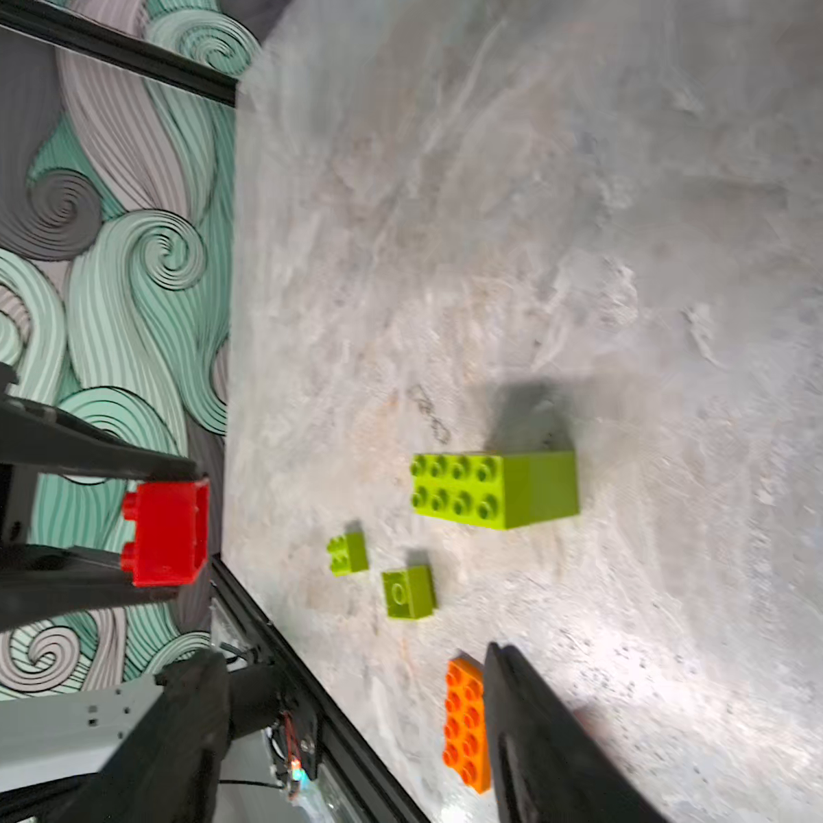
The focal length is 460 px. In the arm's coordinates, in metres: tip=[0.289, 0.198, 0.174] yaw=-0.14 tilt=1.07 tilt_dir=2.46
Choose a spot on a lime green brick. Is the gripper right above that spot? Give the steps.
Lime green brick: at (348, 553)
Going straight down, the gripper lands at: (708, 543)
Gap right in the image ≈ -0.248 m
Gap up in the image ≈ -0.062 m
Image right, in the arm's axes = (cos(yaw), sin(yaw)) = (cos(-0.14), sin(-0.14)) = (0.990, -0.140)
Image up, in the arm's axes = (-sin(yaw), cos(yaw)) = (0.140, 0.990)
Move = gap right * image right + gap up * image up = -0.248 * (0.990, -0.140) + (-0.062) * (0.140, 0.990) = (-0.254, -0.027) m
Target = tip + move = (0.289, 0.198) + (-0.254, -0.027) = (0.035, 0.171) m
Distance to move = sqrt((-0.254)^2 + (-0.027)^2) = 0.255 m
Lined up (within 0.02 m)? 0.255 >= 0.02, so no
